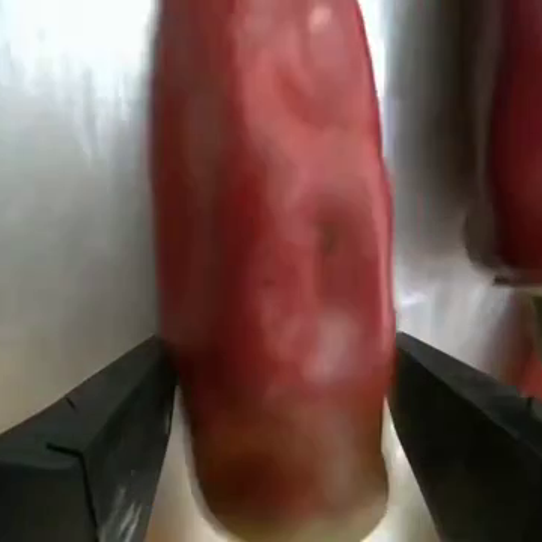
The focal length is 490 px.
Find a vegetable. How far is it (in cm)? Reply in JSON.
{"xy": [273, 200], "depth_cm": 8.1}
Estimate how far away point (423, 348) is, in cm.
9.5
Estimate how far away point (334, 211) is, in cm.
8.4
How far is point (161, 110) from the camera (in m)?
0.091
